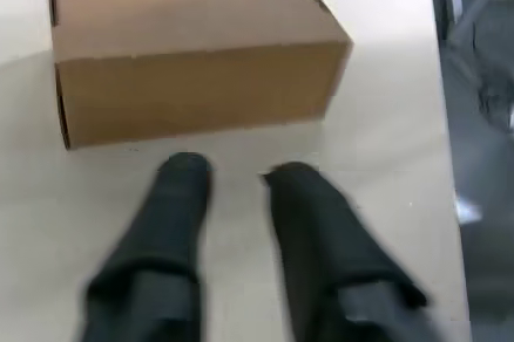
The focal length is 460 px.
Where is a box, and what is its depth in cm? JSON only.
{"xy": [176, 41], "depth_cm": 21.5}
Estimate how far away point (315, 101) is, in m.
0.257
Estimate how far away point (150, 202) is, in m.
0.086
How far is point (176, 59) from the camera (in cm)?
21.2
